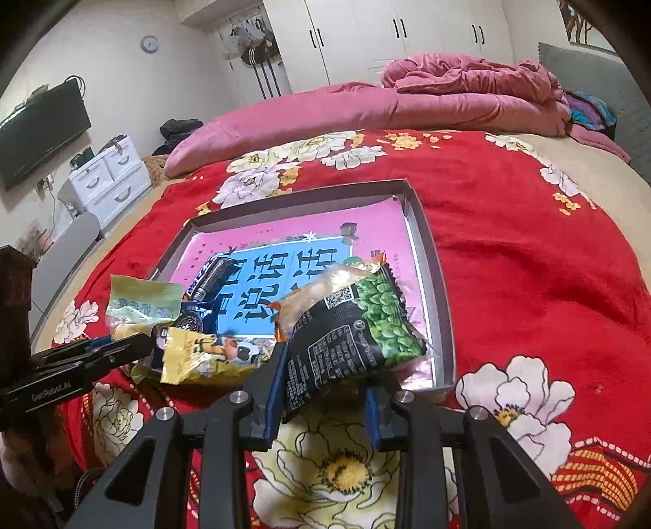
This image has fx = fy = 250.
From where the picture was taken, point (230, 117) is about 614 mm away.
Going straight from point (510, 315) to point (346, 484) covers 163 mm.
Between point (374, 101) and point (443, 116), the distance is 179 mm.
Of point (470, 121) and point (346, 484), the one sitting further away is point (470, 121).
The camera sees point (443, 116) at a depth of 471 mm.
Along the camera's viewing axis, point (510, 315) is 151 mm out.
